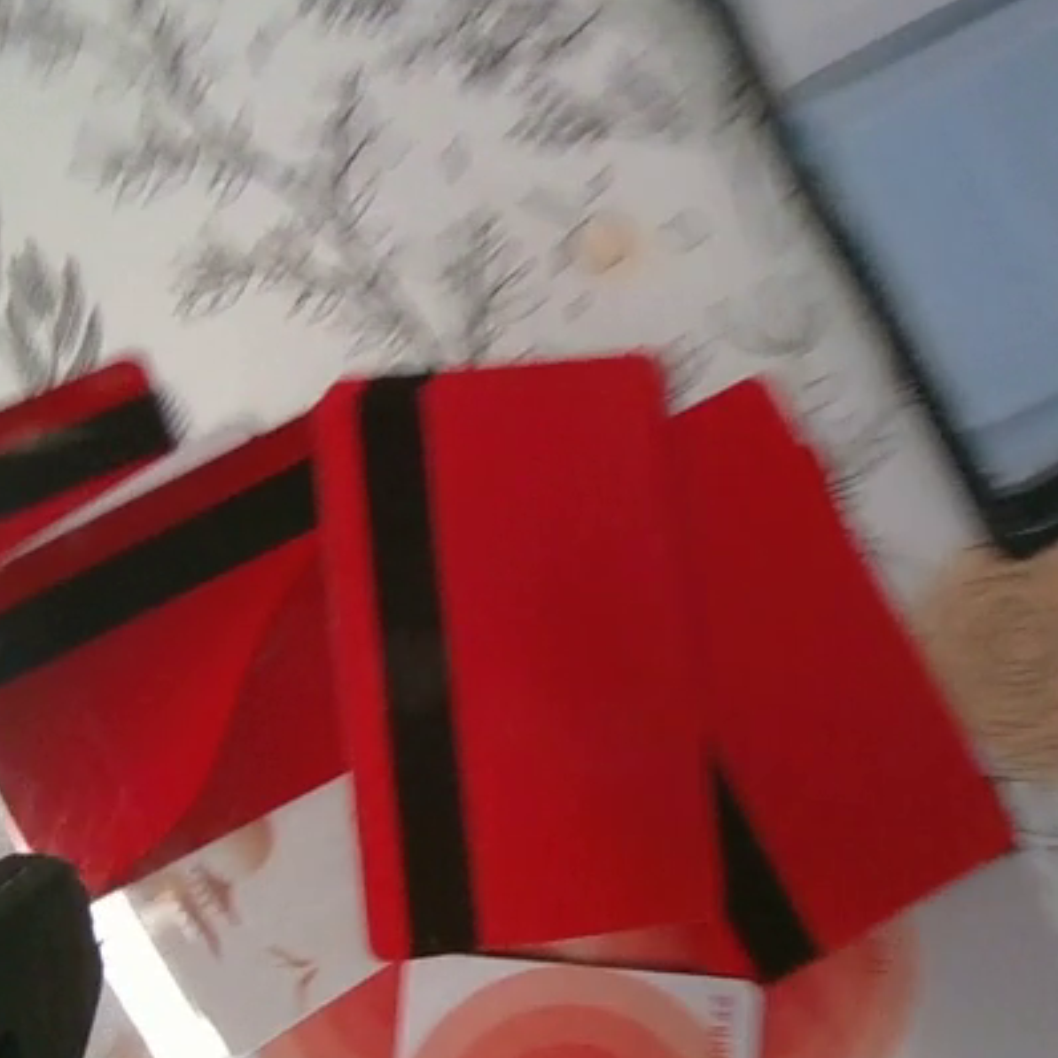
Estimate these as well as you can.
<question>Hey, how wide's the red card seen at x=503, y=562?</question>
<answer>Close to 6 centimetres.</answer>
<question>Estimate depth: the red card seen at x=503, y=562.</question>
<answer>The depth is 18 centimetres.</answer>
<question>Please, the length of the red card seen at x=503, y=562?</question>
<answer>Maybe 9 centimetres.</answer>
